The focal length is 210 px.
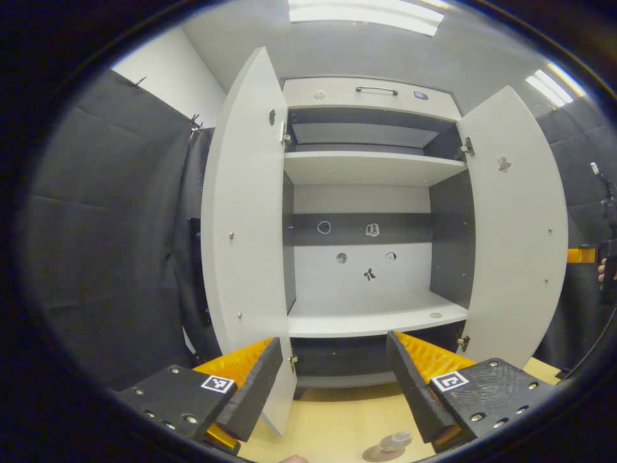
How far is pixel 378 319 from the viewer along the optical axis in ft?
1.487

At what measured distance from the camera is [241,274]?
0.214 metres

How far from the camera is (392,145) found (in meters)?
0.618

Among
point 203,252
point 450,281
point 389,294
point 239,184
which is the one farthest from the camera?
point 389,294

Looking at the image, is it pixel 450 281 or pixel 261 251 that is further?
pixel 450 281

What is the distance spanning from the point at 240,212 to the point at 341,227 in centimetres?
47.6

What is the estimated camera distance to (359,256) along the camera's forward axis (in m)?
0.652

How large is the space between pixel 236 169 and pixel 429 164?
45.1 cm

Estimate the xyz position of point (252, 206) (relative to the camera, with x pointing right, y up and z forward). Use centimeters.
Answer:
(-7.2, 3.7, 25.4)

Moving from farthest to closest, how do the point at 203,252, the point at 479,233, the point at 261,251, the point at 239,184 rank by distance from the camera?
the point at 479,233 → the point at 261,251 → the point at 239,184 → the point at 203,252

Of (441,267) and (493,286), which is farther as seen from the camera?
(441,267)

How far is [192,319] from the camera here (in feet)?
2.518

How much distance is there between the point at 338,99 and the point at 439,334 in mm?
817

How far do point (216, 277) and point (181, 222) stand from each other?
85.8cm

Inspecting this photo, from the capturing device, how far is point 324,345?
621 millimetres

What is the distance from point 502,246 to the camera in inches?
10.84

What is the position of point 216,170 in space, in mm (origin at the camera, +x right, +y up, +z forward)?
(-83, 62, 165)

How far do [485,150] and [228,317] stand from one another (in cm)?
57.4

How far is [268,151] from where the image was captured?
31.5 cm

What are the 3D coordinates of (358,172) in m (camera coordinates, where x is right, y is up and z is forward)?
(0.137, 0.185, 0.533)

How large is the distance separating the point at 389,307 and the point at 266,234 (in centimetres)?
43.8

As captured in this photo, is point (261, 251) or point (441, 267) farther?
point (441, 267)

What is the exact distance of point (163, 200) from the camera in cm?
76.2
